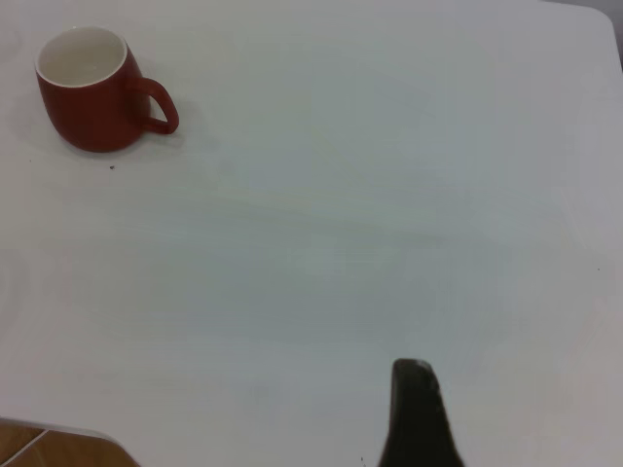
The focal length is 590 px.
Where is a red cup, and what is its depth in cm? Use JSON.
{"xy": [88, 96], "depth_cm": 51.4}
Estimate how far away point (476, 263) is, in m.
0.529
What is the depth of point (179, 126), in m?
0.606
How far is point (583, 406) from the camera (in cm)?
46.6
